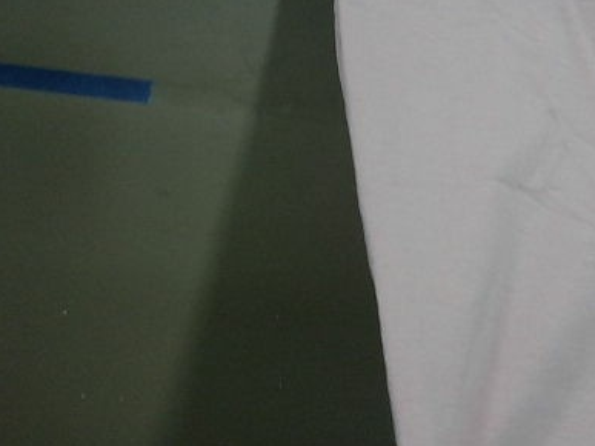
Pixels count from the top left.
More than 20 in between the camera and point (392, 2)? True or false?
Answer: false
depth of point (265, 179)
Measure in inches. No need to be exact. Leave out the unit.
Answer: 13
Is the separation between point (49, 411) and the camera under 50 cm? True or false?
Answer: true
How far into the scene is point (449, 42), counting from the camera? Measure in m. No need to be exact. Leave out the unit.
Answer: 0.29
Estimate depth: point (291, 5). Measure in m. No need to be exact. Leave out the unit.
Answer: 0.31
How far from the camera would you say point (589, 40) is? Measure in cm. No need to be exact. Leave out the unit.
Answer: 30
